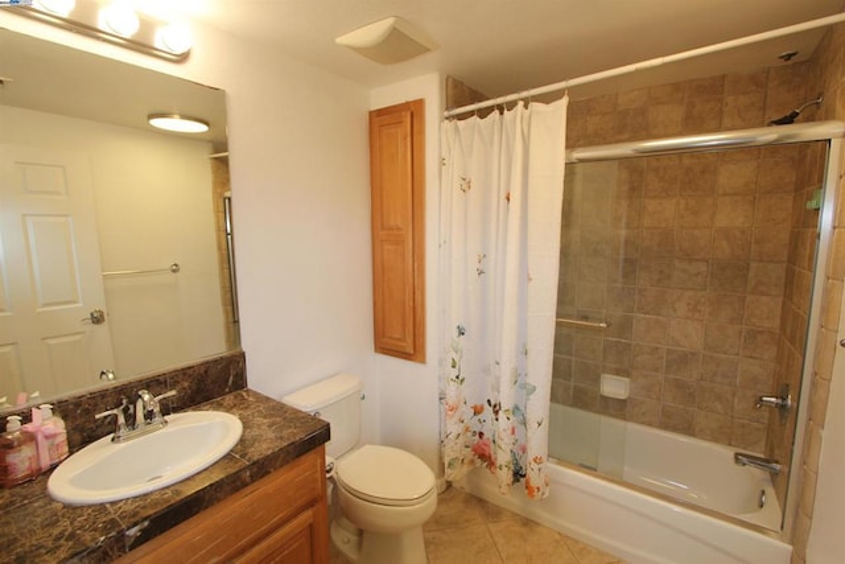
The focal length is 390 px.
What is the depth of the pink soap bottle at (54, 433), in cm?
111.8
